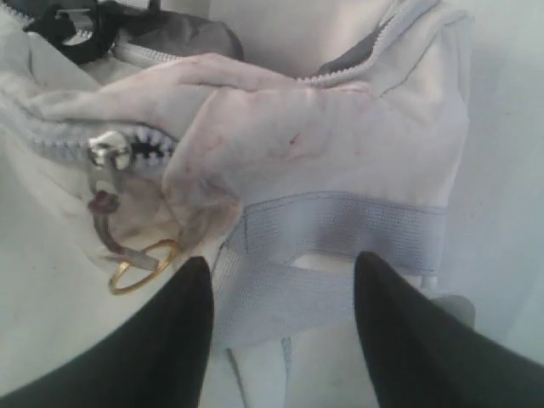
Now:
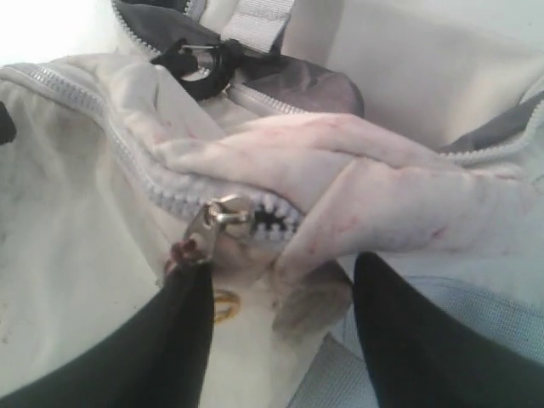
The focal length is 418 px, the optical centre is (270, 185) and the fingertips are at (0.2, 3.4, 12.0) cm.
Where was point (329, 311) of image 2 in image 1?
[223, 224]
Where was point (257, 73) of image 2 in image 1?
[139, 30]
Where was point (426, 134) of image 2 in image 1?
[302, 70]
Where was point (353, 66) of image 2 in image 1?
[231, 15]
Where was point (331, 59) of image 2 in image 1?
[210, 11]
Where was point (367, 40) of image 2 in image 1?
out of view
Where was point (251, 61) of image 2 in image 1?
[132, 20]
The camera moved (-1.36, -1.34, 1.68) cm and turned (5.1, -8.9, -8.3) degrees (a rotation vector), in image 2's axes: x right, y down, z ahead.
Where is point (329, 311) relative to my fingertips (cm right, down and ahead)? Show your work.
Match in image 1: (223, 224)
Lens distortion: small
Without the rotation = (223, 224) rotated by (-5.1, 8.9, 8.3) degrees = (280, 259)
Shift in y = 259 − 311 = -52 px
Pixels from centre = 259 − 185 = 74 px
Depth = (focal length × move down − pixels from centre × move ahead) / shift = (418 × (-1.34) − 74 × 1.68) / (-52) = (-560.12 − 124.32) / (-52) = -684.44 / (-52) = 13.2 cm
Right of the camera = (x − centre x) × depth / focal length = (329 − 270) × 13.2 / 418 = 1.9 cm
Down from the camera = (y − centre y) × depth / focal length = (311 − 185) × 13.2 / 418 = 4.0 cm
From the fingertips = (right, down, depth) − fingertips = (1.9, 4.0, 13.2) − (0.2, 3.4, 12.0) = (1.7, 0.6, 1.2) cm
Between the fingers? maybe
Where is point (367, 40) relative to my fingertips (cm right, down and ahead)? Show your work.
Match in image 1: out of view, so can't triangulate
Depth by eye ≈ 24.1 cm
Right of the camera = (x − centre x) × depth / focal length = (367 − 270) × 24.1 / 418 = 5.6 cm
Down from the camera = (y − centre y) × depth / focal length = (40 − 185) × 24.1 / 418 = -8.4 cm
From the fingertips = (right, down, depth) − fingertips = (5.6, -8.4, 24.1) − (0.2, 3.4, 12.0) = (5.4, -11.8, 12.1) cm
Between the fingers? no
